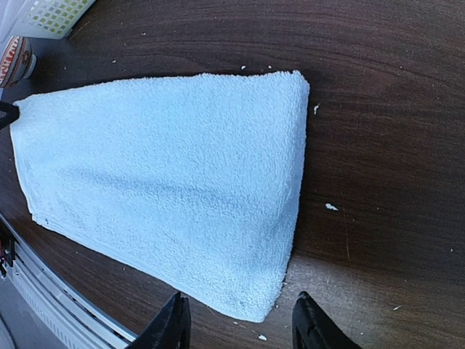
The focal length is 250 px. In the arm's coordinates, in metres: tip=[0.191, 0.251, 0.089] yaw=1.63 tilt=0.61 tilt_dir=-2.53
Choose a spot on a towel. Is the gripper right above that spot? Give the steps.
Towel: at (170, 174)
Where the gripper would land: (277, 261)
Gap right in the picture: about -0.080 m
Gap up in the picture: about 0.063 m
Picture right, in the arm's axes = (cos(yaw), sin(yaw)) = (cos(1.63), sin(1.63)) = (-0.059, 0.998)
Picture up, in the arm's axes = (-sin(yaw), cos(yaw)) = (-0.998, -0.059)
Move = gap right * picture right + gap up * picture up = -0.080 * (-0.059, 0.998) + 0.063 * (-0.998, -0.059) = (-0.058, -0.084) m
Target = tip + move = (0.191, 0.251) + (-0.058, -0.084) = (0.133, 0.167) m
Distance to move = sqrt((-0.058)^2 + (-0.084)^2) = 0.102 m
Lined up (within 0.02 m)? 0.102 >= 0.02, so no
